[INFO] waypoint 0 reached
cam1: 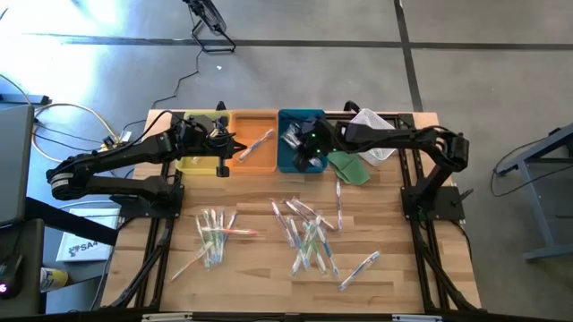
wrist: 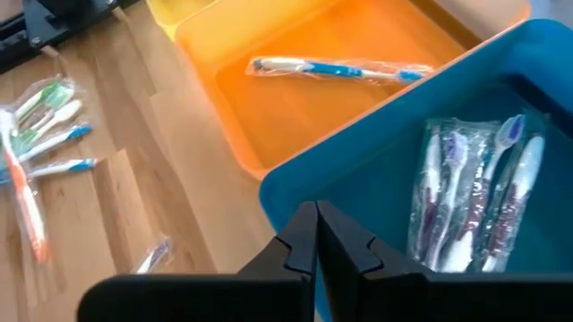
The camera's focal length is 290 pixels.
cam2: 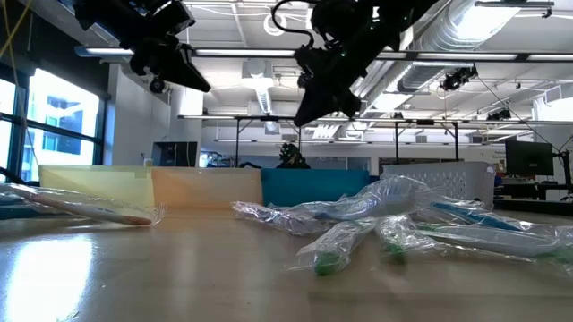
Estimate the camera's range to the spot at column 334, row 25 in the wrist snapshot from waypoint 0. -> 327 mm.
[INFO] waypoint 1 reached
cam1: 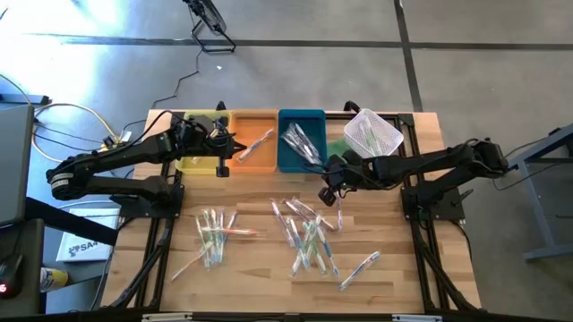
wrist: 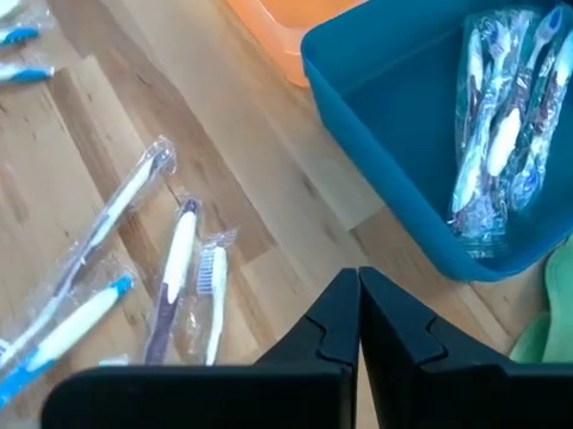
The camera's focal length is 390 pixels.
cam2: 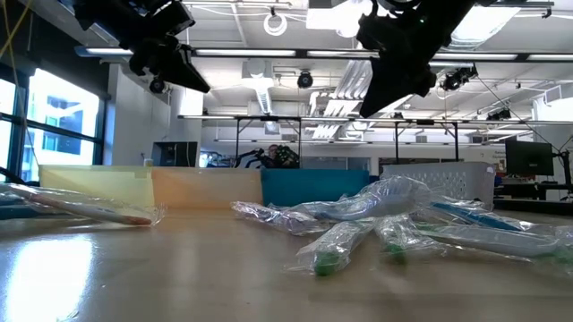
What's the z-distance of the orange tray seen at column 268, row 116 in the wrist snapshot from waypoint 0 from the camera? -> 297 mm.
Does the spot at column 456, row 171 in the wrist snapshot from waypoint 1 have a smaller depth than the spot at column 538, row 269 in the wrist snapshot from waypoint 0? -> No.
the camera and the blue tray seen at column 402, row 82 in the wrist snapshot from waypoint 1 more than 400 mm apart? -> No.
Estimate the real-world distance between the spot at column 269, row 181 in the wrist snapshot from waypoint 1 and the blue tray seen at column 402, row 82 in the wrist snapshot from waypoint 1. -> 129 mm.
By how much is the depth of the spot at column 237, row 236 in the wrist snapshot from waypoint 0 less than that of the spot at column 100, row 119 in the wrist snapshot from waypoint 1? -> 56 mm.
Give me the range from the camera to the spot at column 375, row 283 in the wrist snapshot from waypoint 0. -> 52 mm.
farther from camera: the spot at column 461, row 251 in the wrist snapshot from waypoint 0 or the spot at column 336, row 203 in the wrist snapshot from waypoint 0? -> The spot at column 336, row 203 in the wrist snapshot from waypoint 0.
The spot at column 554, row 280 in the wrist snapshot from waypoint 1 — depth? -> 221 mm.
